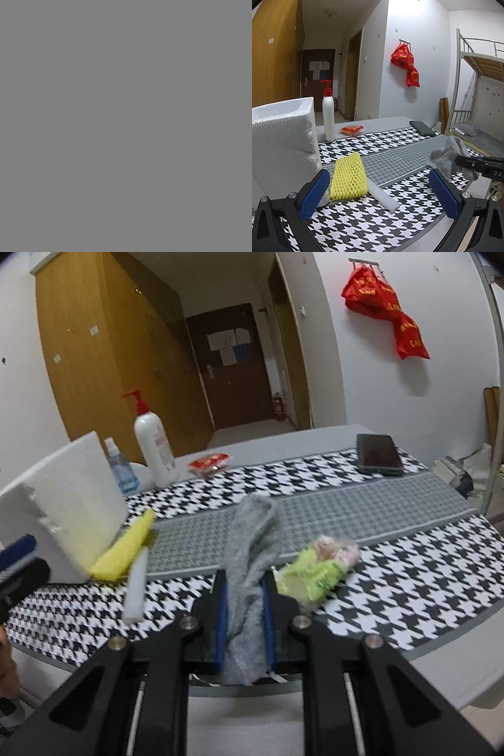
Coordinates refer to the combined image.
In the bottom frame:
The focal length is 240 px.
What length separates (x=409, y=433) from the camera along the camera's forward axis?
1259 mm

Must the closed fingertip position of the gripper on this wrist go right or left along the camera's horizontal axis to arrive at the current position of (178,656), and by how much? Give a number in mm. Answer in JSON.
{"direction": "left", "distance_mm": 19}

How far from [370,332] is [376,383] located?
1.044 feet

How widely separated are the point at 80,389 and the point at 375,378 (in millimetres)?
1850

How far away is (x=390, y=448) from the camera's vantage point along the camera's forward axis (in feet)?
1.214

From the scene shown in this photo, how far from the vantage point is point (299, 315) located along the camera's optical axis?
139.8 cm

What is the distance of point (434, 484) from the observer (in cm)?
27.7

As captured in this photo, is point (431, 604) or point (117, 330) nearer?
point (431, 604)

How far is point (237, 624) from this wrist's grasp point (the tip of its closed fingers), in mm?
35

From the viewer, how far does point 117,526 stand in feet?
1.109

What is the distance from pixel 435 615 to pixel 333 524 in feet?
0.496

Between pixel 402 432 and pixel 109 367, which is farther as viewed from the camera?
pixel 402 432

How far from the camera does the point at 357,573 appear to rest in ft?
0.639

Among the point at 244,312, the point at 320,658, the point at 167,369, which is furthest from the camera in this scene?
the point at 244,312

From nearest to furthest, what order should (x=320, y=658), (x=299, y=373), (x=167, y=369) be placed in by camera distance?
(x=320, y=658)
(x=167, y=369)
(x=299, y=373)

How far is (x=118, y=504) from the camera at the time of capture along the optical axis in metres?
0.351

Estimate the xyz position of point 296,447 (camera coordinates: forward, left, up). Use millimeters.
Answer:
(469, -91, 115)

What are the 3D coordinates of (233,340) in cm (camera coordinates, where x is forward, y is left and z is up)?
(307.6, 26.2, 255.8)

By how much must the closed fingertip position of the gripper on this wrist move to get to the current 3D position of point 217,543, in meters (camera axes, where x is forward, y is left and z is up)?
(0.144, 0.036, -0.003)

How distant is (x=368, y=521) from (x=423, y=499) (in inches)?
3.94

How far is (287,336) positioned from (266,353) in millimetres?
1150

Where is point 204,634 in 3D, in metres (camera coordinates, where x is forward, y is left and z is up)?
(0.073, 0.016, -0.046)

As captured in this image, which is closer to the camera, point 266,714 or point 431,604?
point 266,714

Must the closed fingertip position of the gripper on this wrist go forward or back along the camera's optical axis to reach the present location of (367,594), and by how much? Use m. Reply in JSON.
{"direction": "forward", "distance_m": 0.047}

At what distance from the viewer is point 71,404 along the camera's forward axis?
118.9 cm

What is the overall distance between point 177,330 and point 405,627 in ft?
11.291

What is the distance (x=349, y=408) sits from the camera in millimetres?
1208
